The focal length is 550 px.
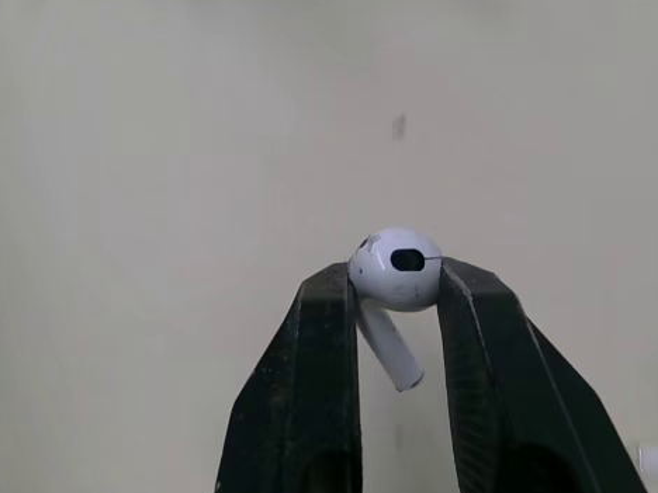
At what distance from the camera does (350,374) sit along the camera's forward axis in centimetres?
6.8

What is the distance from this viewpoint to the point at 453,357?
8.1cm

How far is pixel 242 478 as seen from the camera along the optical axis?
6.1 centimetres

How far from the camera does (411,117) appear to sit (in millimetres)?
217

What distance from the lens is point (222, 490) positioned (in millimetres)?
60

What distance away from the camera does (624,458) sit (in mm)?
60

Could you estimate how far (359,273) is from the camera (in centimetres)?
9.5

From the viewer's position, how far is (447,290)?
0.09m

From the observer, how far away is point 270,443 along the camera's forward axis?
6.3 cm
